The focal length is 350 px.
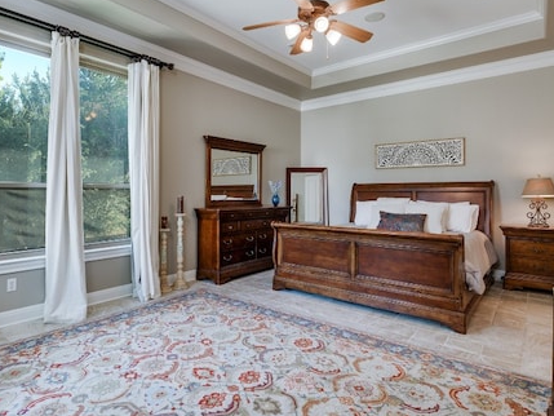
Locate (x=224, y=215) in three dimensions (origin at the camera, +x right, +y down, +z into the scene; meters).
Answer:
(-0.71, 0.08, 4.65)

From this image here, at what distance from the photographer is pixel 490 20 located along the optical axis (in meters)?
4.15

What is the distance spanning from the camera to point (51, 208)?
10.5 feet

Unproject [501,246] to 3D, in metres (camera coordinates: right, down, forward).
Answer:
(2.94, 0.48, 4.92)

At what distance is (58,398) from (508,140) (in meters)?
5.57

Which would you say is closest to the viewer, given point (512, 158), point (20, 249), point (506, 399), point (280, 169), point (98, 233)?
point (506, 399)

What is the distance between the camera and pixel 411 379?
7.92 ft

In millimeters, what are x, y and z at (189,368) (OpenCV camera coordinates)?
(-607, 1089, 2448)

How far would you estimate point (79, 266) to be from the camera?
3352 mm

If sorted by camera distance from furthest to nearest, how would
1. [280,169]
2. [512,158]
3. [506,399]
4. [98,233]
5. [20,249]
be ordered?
[280,169], [512,158], [98,233], [20,249], [506,399]

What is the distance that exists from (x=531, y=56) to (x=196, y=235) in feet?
16.2

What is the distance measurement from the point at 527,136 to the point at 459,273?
2728 millimetres

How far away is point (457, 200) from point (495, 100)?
57.2 inches

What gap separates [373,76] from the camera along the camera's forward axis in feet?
17.4

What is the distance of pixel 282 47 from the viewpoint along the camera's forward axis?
487 centimetres

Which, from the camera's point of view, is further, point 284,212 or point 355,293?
point 284,212

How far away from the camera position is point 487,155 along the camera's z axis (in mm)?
5031

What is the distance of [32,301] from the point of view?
10.7 ft

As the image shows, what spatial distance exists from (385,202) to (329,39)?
2815mm

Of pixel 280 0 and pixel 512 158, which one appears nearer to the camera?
pixel 280 0

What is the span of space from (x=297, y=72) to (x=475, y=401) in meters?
4.77

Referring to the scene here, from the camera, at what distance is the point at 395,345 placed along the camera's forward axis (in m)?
2.91
